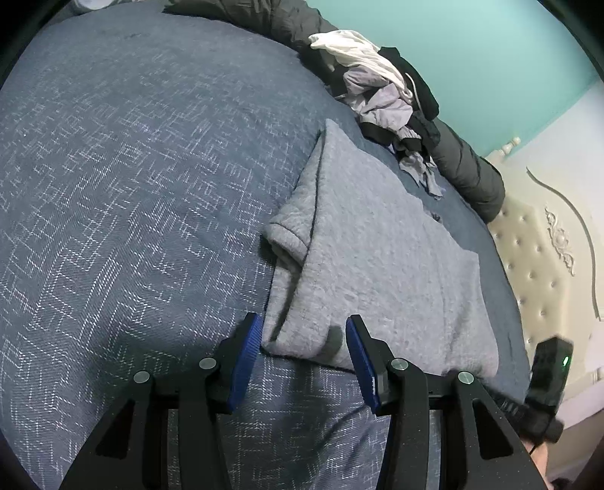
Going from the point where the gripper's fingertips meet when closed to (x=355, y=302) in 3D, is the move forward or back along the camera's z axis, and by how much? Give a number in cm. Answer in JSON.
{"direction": "forward", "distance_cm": 3.1}

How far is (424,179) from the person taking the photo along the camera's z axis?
0.537 metres

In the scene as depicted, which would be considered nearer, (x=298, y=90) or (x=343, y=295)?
(x=343, y=295)

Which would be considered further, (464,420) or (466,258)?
(466,258)

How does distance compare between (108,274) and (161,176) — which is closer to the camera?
(108,274)

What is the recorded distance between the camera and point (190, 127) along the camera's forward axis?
158 millimetres

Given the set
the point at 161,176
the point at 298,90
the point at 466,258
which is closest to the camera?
the point at 161,176

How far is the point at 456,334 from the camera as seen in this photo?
25.0 cm

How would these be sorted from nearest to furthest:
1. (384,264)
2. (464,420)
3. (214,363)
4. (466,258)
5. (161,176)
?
(464,420) → (214,363) → (161,176) → (384,264) → (466,258)

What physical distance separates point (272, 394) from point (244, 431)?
2.8cm

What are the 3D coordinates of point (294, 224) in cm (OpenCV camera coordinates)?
(-0.5, -2.1, 15.0)

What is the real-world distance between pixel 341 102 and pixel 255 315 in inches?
22.26

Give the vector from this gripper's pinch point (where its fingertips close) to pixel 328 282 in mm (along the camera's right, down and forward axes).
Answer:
(17, -18, 19)

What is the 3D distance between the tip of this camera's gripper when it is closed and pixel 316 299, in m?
0.015

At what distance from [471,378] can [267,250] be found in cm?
14.0

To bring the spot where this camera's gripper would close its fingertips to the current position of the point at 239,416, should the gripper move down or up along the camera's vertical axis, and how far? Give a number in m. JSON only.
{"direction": "down", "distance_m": 0.048}

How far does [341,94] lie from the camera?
45.1 centimetres

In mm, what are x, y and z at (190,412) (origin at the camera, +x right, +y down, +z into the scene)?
(-33, 46, 52)

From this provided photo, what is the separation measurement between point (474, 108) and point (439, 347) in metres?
1.312

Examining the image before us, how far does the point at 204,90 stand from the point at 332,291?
0.806ft

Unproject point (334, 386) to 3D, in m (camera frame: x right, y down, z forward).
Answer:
(0.022, 0.089, 0.140)

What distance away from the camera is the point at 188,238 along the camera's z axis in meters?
0.126

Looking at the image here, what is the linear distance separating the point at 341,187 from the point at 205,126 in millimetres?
136

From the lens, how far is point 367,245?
204 mm

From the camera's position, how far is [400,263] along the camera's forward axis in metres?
0.228

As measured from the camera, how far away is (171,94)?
161 mm

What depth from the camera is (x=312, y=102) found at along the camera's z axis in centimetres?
34.9
